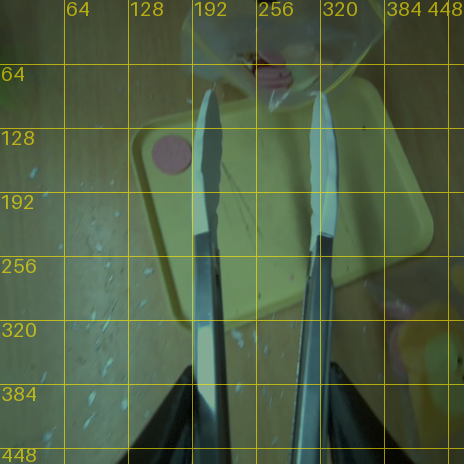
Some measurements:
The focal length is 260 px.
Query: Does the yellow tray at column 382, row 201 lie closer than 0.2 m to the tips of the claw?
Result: No
